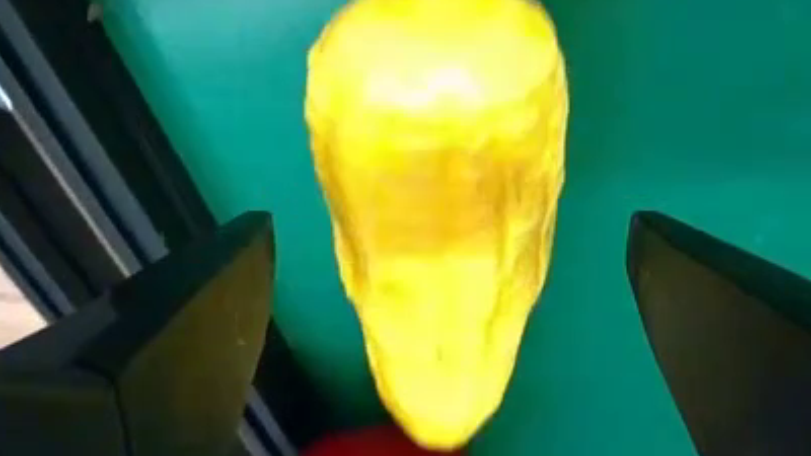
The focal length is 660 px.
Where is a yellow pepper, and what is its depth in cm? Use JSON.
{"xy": [438, 73], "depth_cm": 7.9}
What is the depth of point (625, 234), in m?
0.13
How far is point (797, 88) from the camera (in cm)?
9.8
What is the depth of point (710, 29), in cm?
9.8
